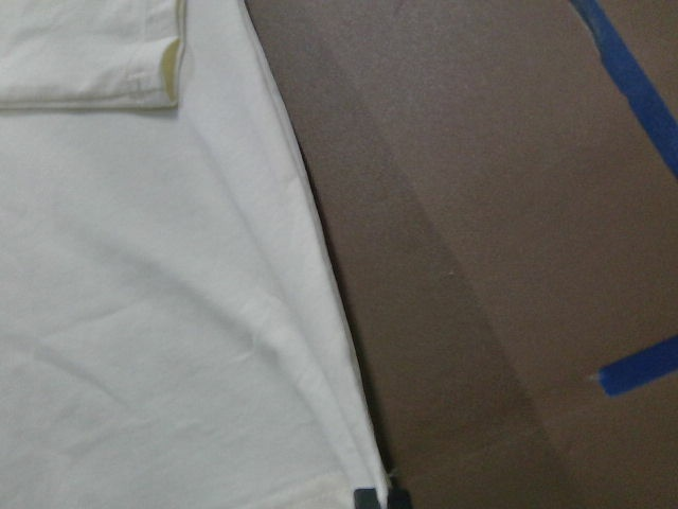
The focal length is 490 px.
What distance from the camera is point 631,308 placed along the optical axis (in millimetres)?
168

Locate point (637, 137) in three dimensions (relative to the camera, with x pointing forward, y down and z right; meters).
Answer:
(0.174, -0.041, 0.106)

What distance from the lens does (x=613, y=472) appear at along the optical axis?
0.539 feet

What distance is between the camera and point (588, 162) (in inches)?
6.96

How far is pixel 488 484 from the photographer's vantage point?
0.173 meters

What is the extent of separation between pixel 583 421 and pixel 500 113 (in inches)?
4.50

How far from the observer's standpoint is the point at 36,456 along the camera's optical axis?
0.714 feet

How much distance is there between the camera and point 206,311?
0.205 meters

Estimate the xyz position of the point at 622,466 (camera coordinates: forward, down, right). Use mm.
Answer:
(164, 72, 95)

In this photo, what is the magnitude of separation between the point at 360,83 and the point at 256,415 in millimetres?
141

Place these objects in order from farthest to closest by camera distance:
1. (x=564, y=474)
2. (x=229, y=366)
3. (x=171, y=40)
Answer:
1. (x=171, y=40)
2. (x=229, y=366)
3. (x=564, y=474)

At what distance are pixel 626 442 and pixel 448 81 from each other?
145mm

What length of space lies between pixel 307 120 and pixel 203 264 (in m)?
0.075

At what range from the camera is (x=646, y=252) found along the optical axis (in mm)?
169

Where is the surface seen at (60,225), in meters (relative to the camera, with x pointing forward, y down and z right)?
(0.227, -0.013, -0.129)

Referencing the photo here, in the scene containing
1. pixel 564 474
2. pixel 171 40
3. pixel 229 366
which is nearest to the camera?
pixel 564 474

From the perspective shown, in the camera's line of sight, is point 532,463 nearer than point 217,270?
Yes

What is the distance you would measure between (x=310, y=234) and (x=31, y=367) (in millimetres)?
145

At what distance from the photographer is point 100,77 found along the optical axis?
0.230 m

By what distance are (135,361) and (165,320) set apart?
0.022 meters

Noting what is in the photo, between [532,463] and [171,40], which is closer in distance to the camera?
[532,463]

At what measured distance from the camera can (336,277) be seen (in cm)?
19.4

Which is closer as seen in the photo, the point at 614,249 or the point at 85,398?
the point at 614,249
